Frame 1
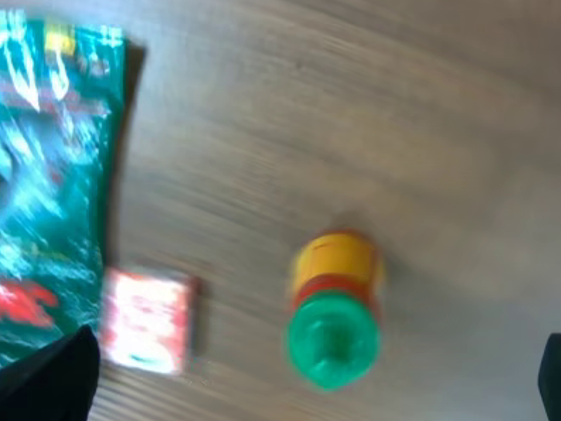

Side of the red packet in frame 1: left.
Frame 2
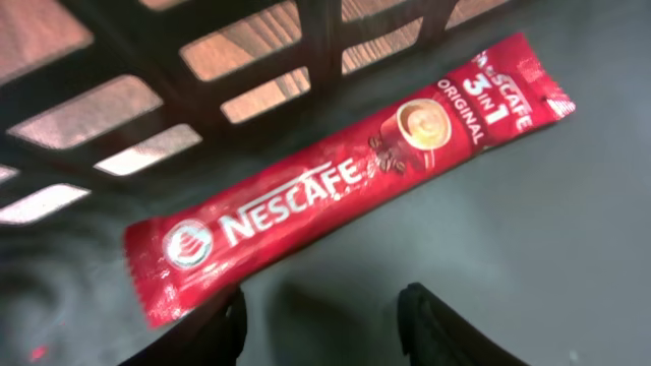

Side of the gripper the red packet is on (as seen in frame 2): left
